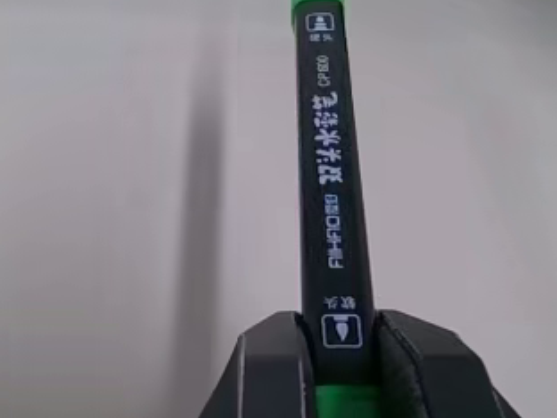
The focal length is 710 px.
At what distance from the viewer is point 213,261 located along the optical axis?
0.210 m

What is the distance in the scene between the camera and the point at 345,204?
102 mm

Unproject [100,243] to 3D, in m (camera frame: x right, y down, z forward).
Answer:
(-0.053, 0.010, 0.208)

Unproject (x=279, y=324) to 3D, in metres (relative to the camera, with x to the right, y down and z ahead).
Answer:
(0.000, 0.014, 0.088)

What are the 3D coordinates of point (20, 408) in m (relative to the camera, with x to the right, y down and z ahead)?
(-0.063, 0.048, 0.164)

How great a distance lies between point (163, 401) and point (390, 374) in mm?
104

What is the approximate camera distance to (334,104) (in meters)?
0.112

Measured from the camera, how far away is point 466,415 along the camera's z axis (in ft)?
0.221

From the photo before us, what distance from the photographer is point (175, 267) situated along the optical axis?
20.6cm

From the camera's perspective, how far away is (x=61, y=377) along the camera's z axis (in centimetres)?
17.2

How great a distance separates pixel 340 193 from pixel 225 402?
0.042 metres

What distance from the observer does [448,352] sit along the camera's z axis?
0.077m

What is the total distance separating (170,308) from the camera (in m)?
0.195

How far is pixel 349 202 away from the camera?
0.334 ft
